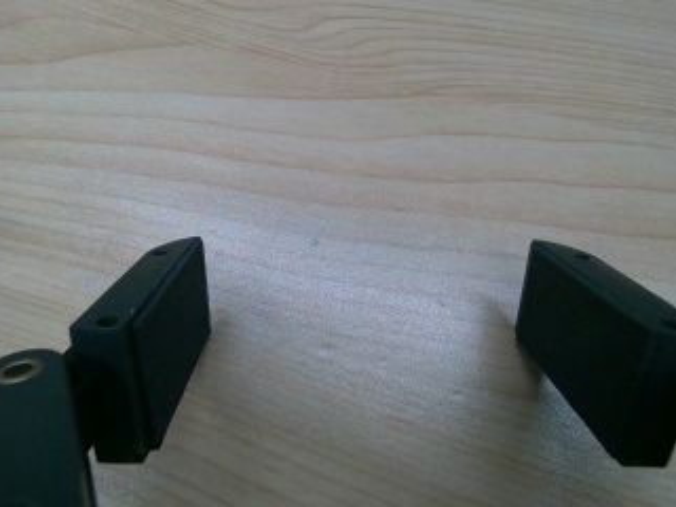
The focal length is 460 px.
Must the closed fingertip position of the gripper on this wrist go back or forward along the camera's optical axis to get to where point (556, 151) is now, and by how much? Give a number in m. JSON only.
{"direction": "forward", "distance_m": 0.018}

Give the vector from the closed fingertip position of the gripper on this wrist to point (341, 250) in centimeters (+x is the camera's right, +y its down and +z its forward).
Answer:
(-0.5, -0.7, 0.1)

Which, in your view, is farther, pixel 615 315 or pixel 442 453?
pixel 442 453

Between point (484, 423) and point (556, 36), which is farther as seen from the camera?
point (556, 36)

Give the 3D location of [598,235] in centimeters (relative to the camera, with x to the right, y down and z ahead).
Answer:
(6.6, -0.5, 11.7)

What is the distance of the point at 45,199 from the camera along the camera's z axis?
11.8 cm

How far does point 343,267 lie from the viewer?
0.111 m

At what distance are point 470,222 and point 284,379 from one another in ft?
0.198

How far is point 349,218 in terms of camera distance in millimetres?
118

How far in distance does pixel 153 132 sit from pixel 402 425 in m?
0.102

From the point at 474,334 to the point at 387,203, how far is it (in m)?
0.039

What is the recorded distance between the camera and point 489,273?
0.366ft

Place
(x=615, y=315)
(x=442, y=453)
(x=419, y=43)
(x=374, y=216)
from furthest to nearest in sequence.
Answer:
(x=419, y=43) → (x=374, y=216) → (x=442, y=453) → (x=615, y=315)

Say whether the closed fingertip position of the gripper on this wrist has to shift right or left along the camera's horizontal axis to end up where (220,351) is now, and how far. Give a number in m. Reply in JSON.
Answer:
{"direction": "left", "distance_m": 0.032}

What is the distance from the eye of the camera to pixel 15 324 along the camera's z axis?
0.333 feet

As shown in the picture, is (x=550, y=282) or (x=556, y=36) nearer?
(x=550, y=282)

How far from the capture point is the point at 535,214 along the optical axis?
120 mm

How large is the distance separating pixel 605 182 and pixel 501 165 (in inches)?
1.10

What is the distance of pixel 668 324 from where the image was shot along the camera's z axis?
62 mm

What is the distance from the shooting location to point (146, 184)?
0.396 feet

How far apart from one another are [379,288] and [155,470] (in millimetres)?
60

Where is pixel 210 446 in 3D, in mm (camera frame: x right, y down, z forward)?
(-26, 39, 91)

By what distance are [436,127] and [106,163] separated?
0.093m

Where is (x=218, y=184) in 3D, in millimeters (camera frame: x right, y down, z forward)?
(-32, -18, 121)

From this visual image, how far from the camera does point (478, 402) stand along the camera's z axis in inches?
3.81

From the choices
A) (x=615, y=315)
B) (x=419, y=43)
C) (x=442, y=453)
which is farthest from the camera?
(x=419, y=43)

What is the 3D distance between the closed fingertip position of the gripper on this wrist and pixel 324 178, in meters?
0.030
